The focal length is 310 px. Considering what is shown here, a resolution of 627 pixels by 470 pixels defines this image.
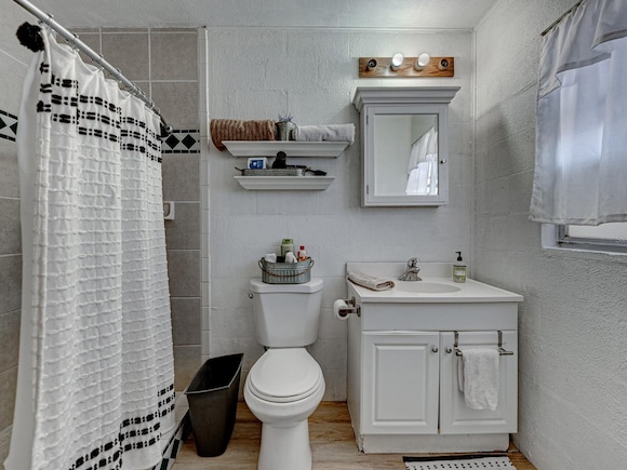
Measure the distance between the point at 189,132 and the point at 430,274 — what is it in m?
1.81

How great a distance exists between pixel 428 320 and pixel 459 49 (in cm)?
176

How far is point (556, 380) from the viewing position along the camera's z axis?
4.47ft

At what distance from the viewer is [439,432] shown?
1.52 m

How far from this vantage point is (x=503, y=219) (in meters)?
1.76

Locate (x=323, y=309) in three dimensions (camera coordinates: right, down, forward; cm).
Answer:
(7, 49, 203)

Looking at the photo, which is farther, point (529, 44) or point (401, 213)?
point (401, 213)

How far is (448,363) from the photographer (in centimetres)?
152

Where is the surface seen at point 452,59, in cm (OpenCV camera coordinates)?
(90, -113, 203)

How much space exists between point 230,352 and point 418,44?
2346 millimetres

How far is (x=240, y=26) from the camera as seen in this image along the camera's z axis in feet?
6.51

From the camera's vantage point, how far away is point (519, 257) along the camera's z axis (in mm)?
1616

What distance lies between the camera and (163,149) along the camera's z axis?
1.96 meters

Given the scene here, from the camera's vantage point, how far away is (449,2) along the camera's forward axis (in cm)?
179

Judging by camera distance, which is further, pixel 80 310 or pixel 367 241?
pixel 367 241

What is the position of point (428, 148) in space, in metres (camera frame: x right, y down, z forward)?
(0.70, -0.53, 1.91)

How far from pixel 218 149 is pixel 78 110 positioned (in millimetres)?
968

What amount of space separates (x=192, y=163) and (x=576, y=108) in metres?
1.94

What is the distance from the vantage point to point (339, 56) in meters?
2.02

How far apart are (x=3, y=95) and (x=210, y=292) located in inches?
55.7

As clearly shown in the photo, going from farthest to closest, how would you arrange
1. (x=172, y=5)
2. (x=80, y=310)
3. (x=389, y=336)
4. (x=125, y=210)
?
1. (x=172, y=5)
2. (x=389, y=336)
3. (x=125, y=210)
4. (x=80, y=310)

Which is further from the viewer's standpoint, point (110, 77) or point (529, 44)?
point (110, 77)

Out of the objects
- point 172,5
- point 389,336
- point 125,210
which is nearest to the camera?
point 125,210
